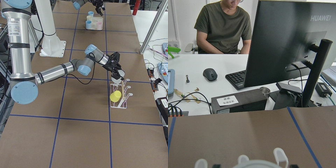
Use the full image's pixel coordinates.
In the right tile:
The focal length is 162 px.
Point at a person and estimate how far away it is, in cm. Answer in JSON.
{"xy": [225, 26], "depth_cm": 141.3}
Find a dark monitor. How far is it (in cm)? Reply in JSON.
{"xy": [293, 42], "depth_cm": 58.8}
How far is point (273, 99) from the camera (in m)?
0.800
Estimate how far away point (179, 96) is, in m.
0.755
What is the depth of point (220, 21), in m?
1.393
